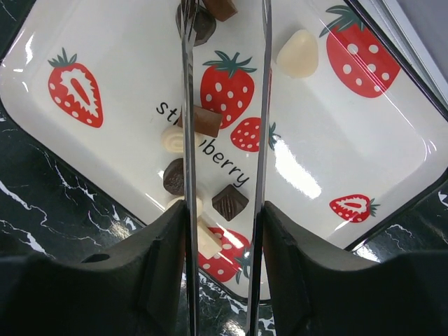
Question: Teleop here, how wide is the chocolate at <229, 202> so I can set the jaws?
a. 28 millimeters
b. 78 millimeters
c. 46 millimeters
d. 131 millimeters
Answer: a.

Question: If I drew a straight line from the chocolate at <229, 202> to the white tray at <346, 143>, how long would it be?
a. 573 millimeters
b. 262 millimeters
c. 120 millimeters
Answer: c.

